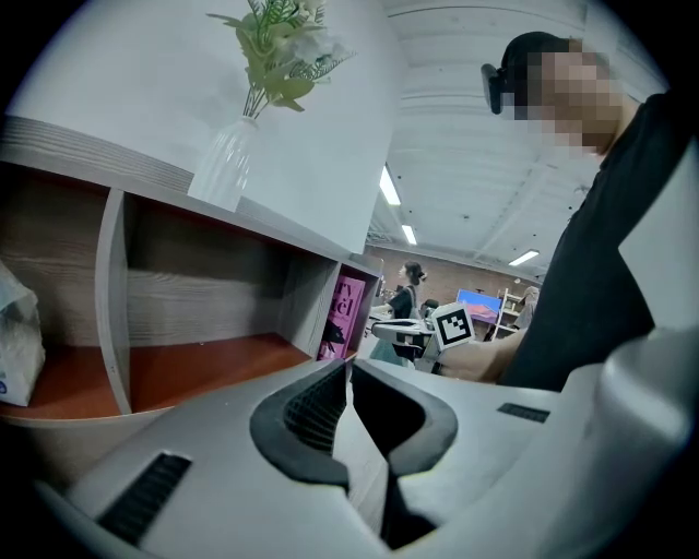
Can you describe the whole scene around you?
My gripper is in front of a grey wood-grain shelf unit with reddish-brown shelf surfaces, a pink book-like item in one compartment and a white plastic bag at the far left. A white vase with greenery and pale flowers stands on top. On the right is a person in a dark top and cap whose face is blurred out, and behind them is a large room with ceiling lights, another person and a lit screen.

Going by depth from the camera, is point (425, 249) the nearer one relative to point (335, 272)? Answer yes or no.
no

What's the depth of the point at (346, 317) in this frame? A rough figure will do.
roughly 35 centimetres

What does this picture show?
It shows a wide-angle view over a gripper facing a mostly empty shelf unit, with a person in dark clothing close by on the right and a workspace in the background.

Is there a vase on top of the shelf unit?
Yes, a white one.

